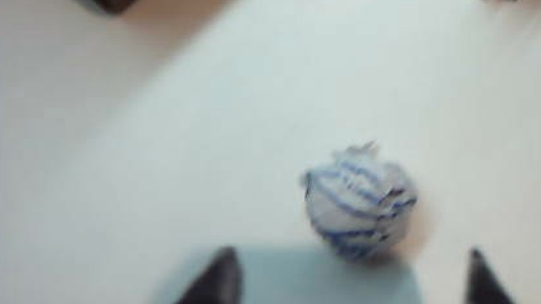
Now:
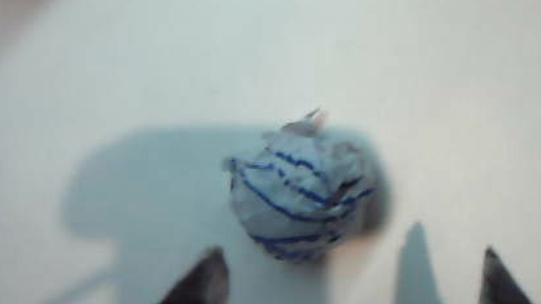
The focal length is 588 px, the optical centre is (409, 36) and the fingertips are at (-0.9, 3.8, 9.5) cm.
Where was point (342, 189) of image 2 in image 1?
[392, 194]
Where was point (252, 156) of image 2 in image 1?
[323, 168]
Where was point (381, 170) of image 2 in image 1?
[423, 194]
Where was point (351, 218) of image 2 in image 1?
[399, 222]
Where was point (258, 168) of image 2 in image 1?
[328, 175]
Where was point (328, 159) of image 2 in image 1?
[381, 170]
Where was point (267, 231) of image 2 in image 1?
[333, 226]
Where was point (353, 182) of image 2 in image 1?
[400, 191]
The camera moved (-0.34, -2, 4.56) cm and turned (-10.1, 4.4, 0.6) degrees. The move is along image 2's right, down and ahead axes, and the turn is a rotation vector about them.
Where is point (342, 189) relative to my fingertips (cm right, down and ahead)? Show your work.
Same point in image 1: (392, 194)
Lens distortion: small
Corrected for the turn = (392, 194) rotated by (10.1, -4.4, -0.6) degrees = (349, 88)
Disparity in y = 88 − 189 = -101 px
Pixels from centre = 88 − 36 = 52 px
Depth = (focal length × move down − pixels from centre × move ahead) ÷ disparity = (588 × (-2) − 52 × 4.56) ÷ (-101) = (-1176 − 237.12) ÷ (-101) = -1413.12 ÷ (-101) = 14.0 cm
Right of the camera = (x − centre x) × depth ÷ focal length = (342 − 409) × 14.0 ÷ 588 = -1.6 cm
Down from the camera = (y − centre y) × depth ÷ focal length = (189 − 36) × 14.0 ÷ 588 = 3.6 cm
Offset = (right, down, depth) − fingertips = (-1.6, 3.6, 14.0) − (-0.9, 3.8, 9.5) = (-0.7, -0.2, 4.5) cm
Between the fingers? no
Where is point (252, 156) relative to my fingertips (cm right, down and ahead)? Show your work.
Same point in image 1: (323, 168)
Lens distortion: small
Corrected for the turn = (323, 168) rotated by (10.1, -4.4, -0.6) degrees = (280, 64)
Disparity in y = 64 − 156 = -92 px
Pixels from centre = 64 − 36 = 28 px
Depth = (focal length × move down − pixels from centre × move ahead) ÷ disparity = (588 × (-2) − 28 × 4.56) ÷ (-92) = (-1176 − 127.68) ÷ (-92) = -1303.68 ÷ (-92) = 14.2 cm
Right of the camera = (x − centre x) × depth ÷ focal length = (252 − 409) × 14.2 ÷ 588 = -3.8 cm
Down from the camera = (y − centre y) × depth ÷ focal length = (156 − 36) × 14.2 ÷ 588 = 2.9 cm
Offset = (right, down, depth) − fingertips = (-3.8, 2.9, 14.2) − (-0.9, 3.8, 9.5) = (-2.9, -0.9, 4.7) cm
Between the fingers? no
